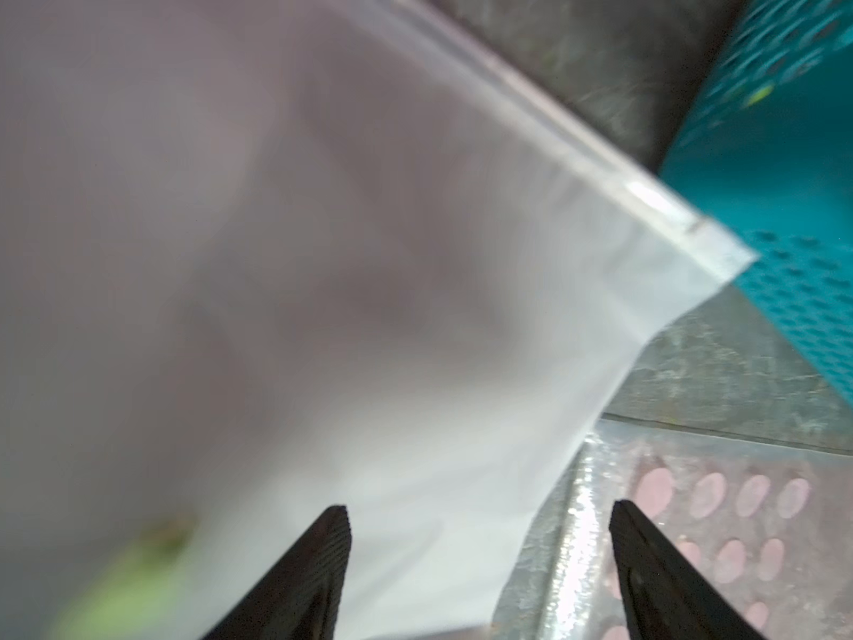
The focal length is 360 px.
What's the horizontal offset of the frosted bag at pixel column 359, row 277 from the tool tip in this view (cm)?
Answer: left 4.0
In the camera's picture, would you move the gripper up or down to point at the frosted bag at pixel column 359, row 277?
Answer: up
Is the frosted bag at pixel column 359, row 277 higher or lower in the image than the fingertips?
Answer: higher
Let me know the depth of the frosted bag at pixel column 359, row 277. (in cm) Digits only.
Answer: 12.0
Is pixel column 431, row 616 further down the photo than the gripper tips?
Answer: yes
